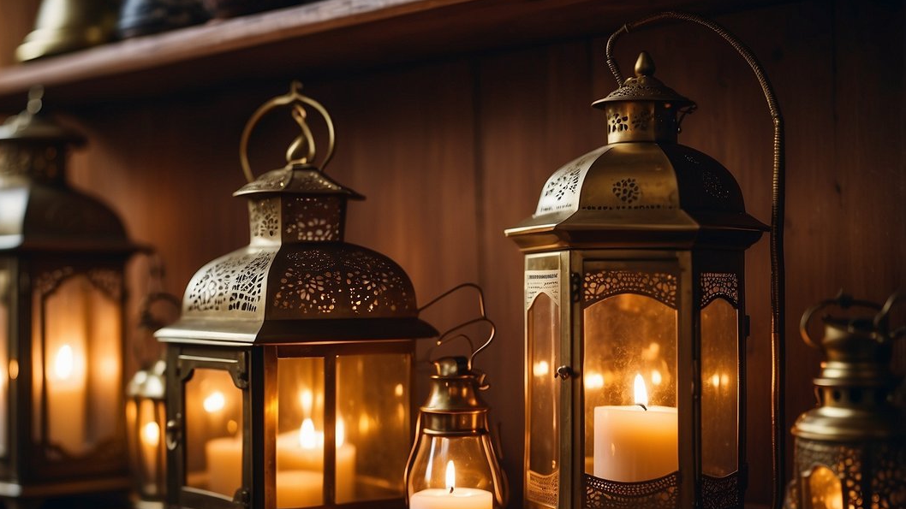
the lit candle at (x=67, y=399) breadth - 0.03 metres.
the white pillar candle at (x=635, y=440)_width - 0.07 metres.
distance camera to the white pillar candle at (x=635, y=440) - 1.30 metres.
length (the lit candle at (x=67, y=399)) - 0.10 metres.
